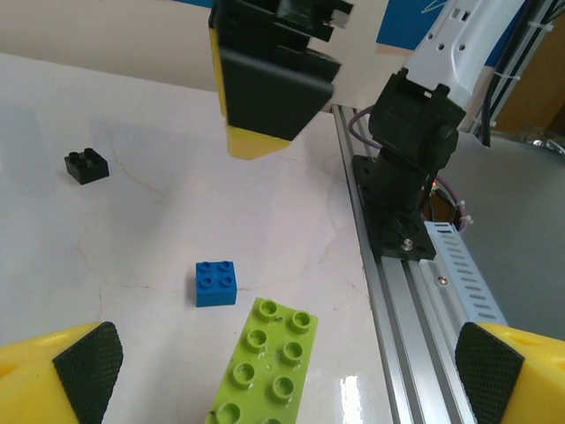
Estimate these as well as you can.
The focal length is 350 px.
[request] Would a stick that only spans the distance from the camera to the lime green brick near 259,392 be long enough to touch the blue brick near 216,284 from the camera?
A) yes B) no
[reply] B) no
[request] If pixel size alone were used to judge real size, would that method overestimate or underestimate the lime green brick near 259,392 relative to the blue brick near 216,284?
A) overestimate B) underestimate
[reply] A) overestimate
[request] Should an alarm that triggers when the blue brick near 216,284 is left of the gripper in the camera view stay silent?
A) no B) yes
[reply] A) no
